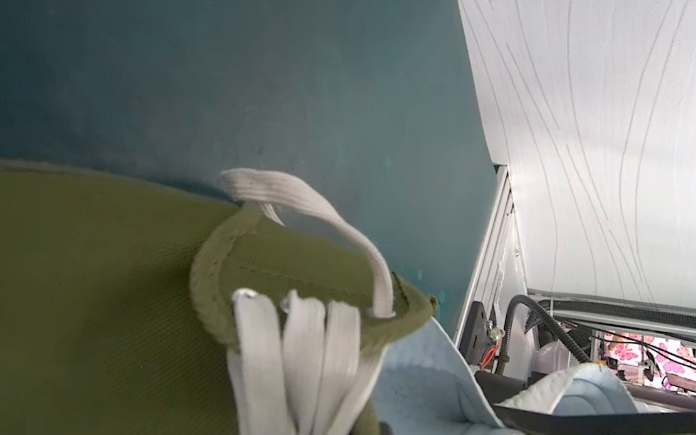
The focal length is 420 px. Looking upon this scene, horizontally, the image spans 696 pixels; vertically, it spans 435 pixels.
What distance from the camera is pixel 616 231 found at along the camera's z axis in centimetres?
59.3

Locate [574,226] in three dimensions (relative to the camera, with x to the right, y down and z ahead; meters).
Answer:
(0.339, 0.012, 0.618)

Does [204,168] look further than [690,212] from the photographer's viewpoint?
No

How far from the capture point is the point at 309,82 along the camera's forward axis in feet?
0.753

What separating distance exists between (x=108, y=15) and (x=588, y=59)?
18.68 inches

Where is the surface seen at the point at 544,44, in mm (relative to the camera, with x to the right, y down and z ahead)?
(219, -180, 462)

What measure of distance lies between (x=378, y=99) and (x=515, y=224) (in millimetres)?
436

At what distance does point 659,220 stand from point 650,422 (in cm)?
48.5

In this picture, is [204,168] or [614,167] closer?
[204,168]

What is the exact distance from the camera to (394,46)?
310 millimetres

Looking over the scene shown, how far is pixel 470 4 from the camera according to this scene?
46.7cm

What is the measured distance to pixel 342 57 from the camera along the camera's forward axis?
0.256m

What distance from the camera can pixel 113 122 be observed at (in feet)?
0.473

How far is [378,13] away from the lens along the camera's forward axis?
11.38 inches

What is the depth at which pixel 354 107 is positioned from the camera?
0.882 feet

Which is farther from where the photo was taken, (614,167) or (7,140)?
(614,167)

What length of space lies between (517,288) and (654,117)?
1.044ft

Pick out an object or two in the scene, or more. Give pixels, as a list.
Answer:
- white laces [299,362]
